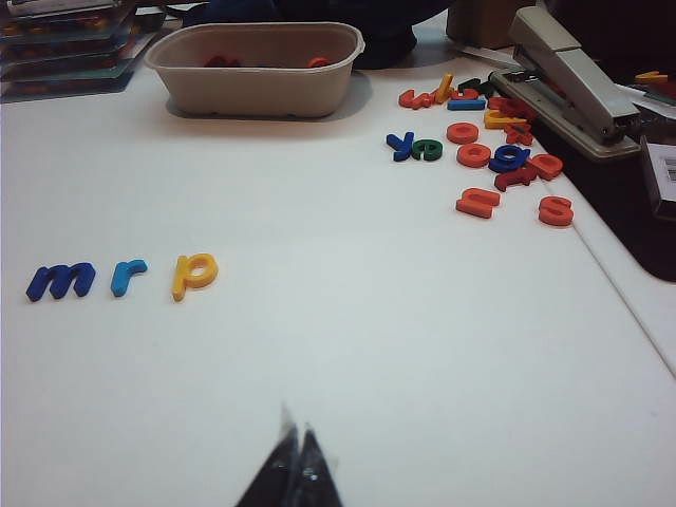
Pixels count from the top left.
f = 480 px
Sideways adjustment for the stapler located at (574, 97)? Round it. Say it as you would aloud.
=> right: seventeen centimetres
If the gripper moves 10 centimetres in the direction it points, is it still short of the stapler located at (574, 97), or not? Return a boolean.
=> true
